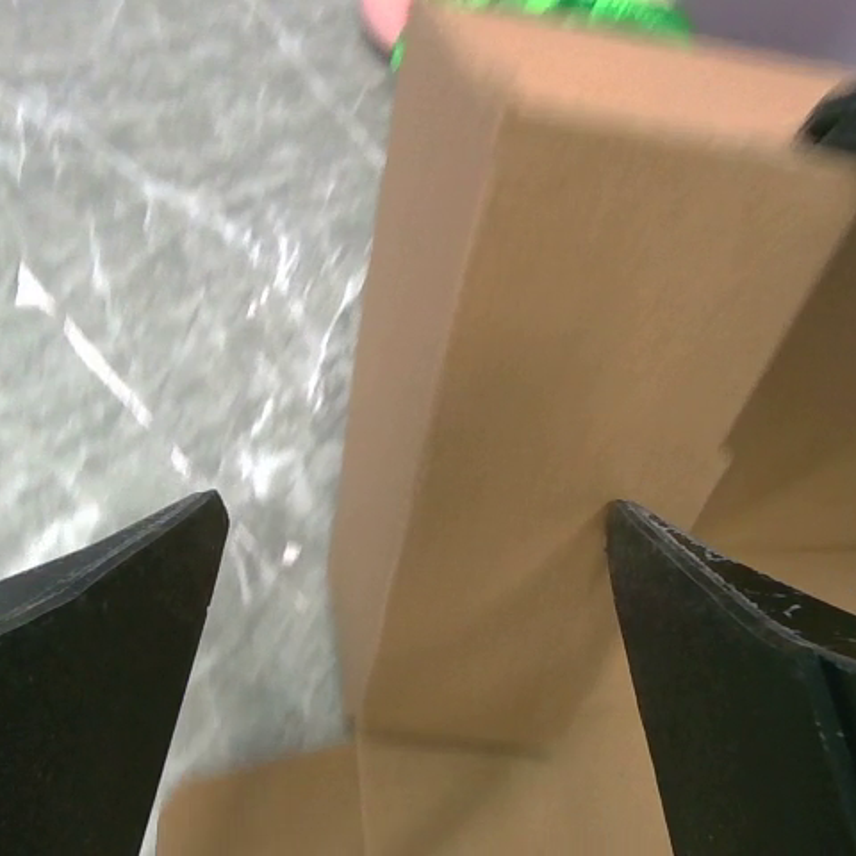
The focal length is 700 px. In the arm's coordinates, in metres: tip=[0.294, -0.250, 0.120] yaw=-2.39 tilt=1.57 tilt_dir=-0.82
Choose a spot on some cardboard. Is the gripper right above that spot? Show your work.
Cardboard: pixel (653, 302)
Going straight down, the gripper lands at: (412, 515)
Error right in the picture ≈ 0.031 m
Error up in the picture ≈ 0.012 m
Picture right, in the arm's axes = (cos(yaw), sin(yaw)) = (cos(-2.39), sin(-2.39)) = (-0.731, -0.683)
Picture up, in the arm's axes = (-sin(yaw), cos(yaw)) = (0.683, -0.731)
Move = error right * picture right + error up * picture up = 0.031 * (-0.731, -0.683) + 0.012 * (0.683, -0.731) = (-0.014, -0.030) m
Goal = tip + move = (0.294, -0.250) + (-0.014, -0.030) = (0.280, -0.280) m
Length of the move = sqrt((-0.014)^2 + (-0.030)^2) = 0.033 m
Lined up (within 0.02 m)? 0.033 >= 0.02, so no
